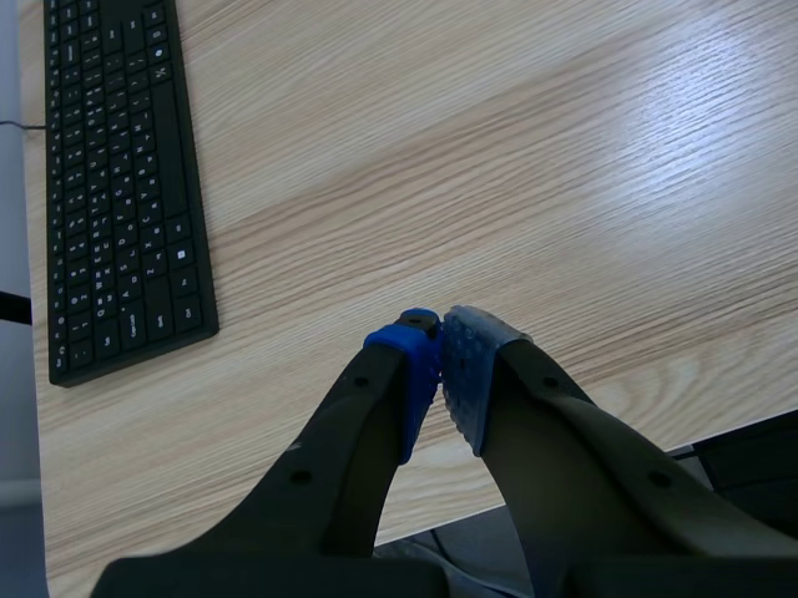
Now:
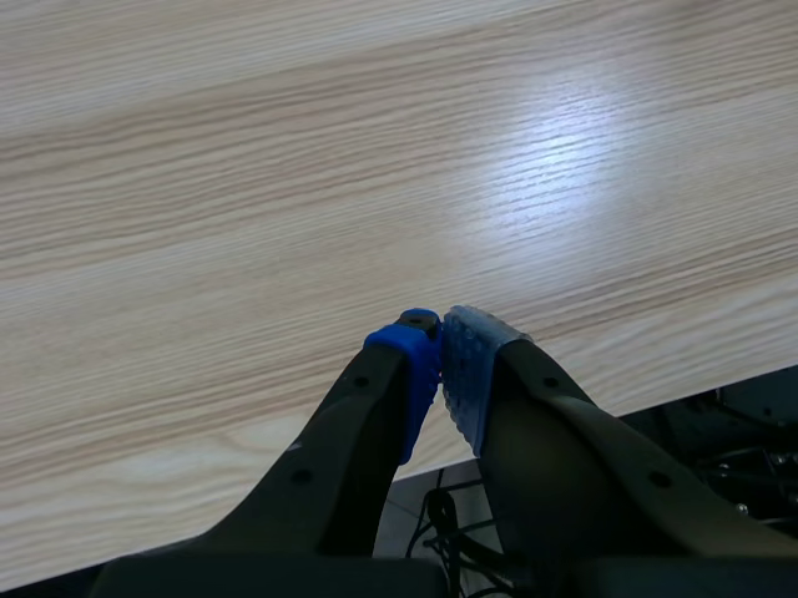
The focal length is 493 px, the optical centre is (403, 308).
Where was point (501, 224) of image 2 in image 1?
[733, 203]
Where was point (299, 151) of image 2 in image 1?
[519, 169]
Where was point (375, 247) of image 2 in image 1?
[608, 244]
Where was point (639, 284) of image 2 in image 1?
out of view
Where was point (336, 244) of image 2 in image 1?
[570, 247]
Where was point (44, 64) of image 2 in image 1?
[291, 139]
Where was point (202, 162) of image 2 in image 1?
[435, 194]
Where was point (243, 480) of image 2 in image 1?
hidden
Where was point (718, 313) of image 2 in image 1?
out of view
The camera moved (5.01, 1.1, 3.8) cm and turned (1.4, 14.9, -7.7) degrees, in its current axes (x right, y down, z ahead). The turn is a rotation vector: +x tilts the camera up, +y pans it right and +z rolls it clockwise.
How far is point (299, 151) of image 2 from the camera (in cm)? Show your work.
Same point in image 1: (519, 169)
Lens distortion: small
Without the rotation = (519, 169) rotated by (-1.4, -14.9, 7.7) degrees = (405, 194)
Shift in x = 405 − 299 = 106 px
Pixels from centre = 405 − 403 = 2 px
Depth = (focal length × move right − pixels from centre × move ahead) ÷ shift = (493 × 5.01 − 2 × 3.8) ÷ 106 = (2469.93 − 7.6) ÷ 106 = 2462.33 ÷ 106 = 23.2 cm
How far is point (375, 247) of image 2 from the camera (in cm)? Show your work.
Same point in image 1: (608, 244)
Lens distortion: small
Without the rotation = (608, 244) rotated by (-1.4, -14.9, 7.7) degrees = (475, 278)
Shift in x = 475 − 375 = 100 px
Pixels from centre = 475 − 403 = 72 px
Depth = (focal length × move right − pixels from centre × move ahead) ÷ shift = (493 × 5.01 − 72 × 3.8) ÷ 100 = (2469.93 − 273.6) ÷ 100 = 2196.33 ÷ 100 = 22.0 cm
